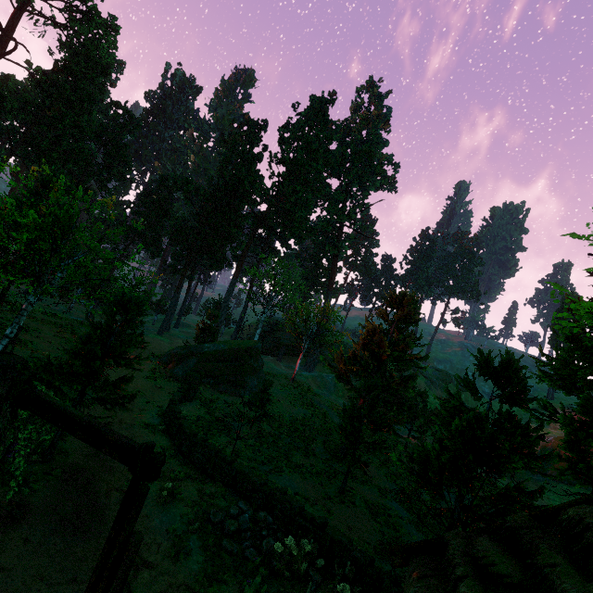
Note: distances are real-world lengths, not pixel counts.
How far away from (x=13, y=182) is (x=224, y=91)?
273 feet

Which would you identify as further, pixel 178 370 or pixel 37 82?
pixel 37 82

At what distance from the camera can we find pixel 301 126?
43938 mm

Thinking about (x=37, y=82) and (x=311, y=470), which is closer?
(x=311, y=470)

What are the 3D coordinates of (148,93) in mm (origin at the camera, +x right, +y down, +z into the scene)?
(-35483, -48830, 71188)

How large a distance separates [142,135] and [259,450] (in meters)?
82.0

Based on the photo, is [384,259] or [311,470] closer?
[311,470]

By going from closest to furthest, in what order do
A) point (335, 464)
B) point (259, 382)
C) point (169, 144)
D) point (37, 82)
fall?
point (335, 464)
point (259, 382)
point (37, 82)
point (169, 144)

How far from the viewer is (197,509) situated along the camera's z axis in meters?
10.2

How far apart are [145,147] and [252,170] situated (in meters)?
46.4

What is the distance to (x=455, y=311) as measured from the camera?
2943 inches

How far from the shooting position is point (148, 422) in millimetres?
15773

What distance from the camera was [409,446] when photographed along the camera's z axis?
31.0 meters

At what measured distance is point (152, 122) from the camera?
2928 inches

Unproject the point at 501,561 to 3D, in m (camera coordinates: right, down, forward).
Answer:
(2.82, 3.64, 4.07)

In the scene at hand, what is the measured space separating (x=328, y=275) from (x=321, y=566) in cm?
4987

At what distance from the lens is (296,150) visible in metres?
44.8

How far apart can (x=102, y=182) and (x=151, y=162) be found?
4108 centimetres

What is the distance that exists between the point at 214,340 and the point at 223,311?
1309 cm

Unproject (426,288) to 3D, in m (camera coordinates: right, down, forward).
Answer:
(30.32, -1.83, 69.06)

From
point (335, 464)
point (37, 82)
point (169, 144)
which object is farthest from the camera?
point (169, 144)

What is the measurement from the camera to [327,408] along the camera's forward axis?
31.1m

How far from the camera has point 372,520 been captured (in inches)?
552
